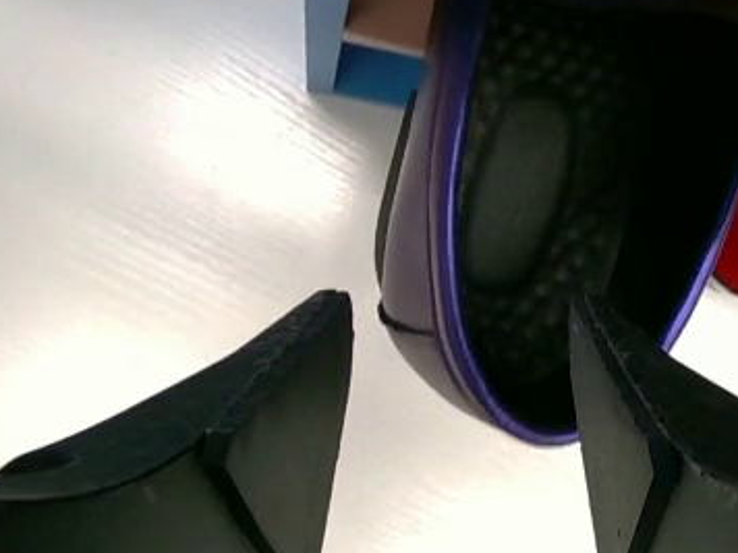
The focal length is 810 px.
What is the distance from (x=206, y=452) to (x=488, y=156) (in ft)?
0.596

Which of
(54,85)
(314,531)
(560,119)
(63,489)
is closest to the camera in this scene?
(63,489)

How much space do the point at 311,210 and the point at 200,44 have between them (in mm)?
93

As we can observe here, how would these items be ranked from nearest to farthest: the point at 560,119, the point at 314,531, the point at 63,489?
the point at 63,489
the point at 314,531
the point at 560,119

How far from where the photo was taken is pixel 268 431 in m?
0.098

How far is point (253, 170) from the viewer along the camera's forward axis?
0.391 metres

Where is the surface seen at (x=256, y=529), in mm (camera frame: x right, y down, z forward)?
(-12, 28, 94)

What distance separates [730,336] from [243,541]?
38.2 centimetres

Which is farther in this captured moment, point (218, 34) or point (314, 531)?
point (218, 34)

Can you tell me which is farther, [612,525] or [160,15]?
[160,15]

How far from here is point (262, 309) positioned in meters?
0.395

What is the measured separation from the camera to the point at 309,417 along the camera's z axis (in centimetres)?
11.7

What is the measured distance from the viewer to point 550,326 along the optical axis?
254 mm

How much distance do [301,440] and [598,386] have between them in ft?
0.132

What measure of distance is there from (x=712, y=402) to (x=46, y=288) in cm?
35.1

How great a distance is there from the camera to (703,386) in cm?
9.2

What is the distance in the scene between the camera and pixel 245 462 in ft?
0.295

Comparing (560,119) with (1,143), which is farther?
(1,143)

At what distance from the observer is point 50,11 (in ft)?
1.248

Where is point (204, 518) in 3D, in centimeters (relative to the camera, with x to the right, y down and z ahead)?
(-1.5, 2.2, 7.9)

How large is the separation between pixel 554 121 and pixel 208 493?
195mm

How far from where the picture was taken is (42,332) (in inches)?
15.31

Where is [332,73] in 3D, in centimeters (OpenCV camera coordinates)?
(-1.4, -8.2, 32.9)
